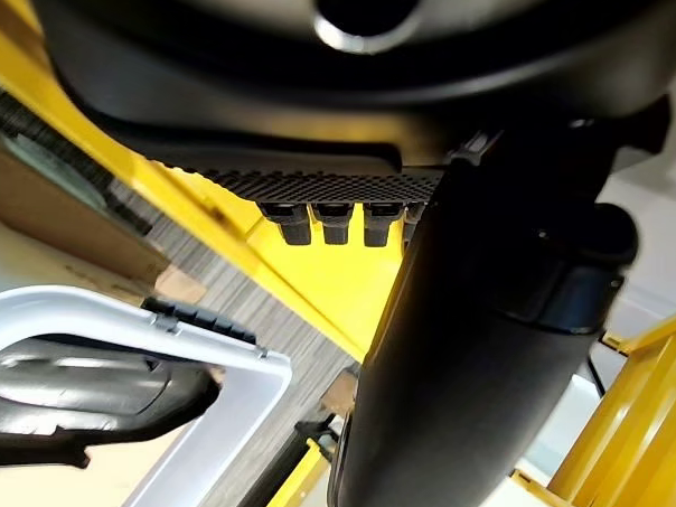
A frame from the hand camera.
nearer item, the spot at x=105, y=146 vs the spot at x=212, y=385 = The spot at x=105, y=146
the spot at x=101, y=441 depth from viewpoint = 17 in
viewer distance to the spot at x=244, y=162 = 3 in
